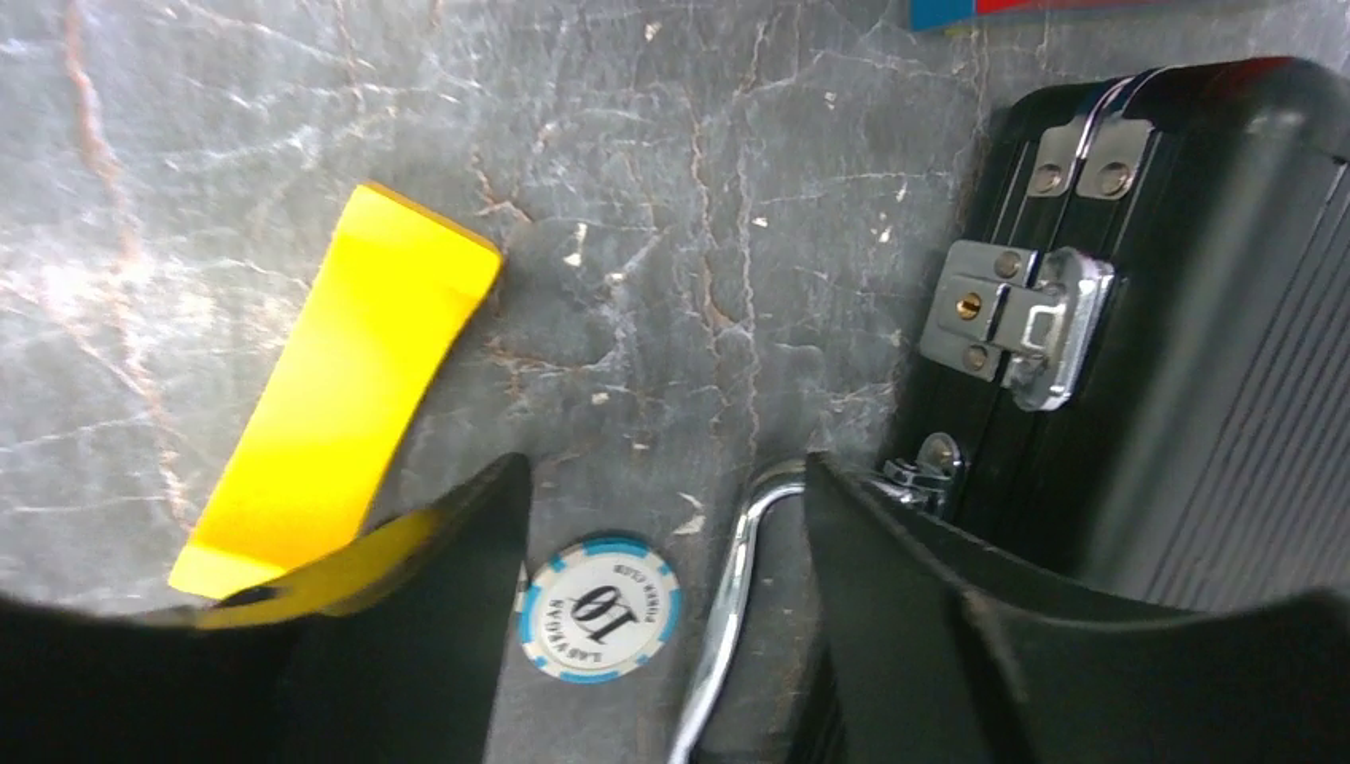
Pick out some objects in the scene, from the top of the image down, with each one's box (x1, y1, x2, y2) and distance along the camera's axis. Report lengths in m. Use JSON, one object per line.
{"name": "black briefcase", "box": [888, 57, 1350, 610], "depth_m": 0.121}
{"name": "yellow block", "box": [169, 185, 501, 598], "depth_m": 0.114}
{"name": "white and blue poker chip", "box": [519, 536, 681, 684], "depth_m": 0.170}

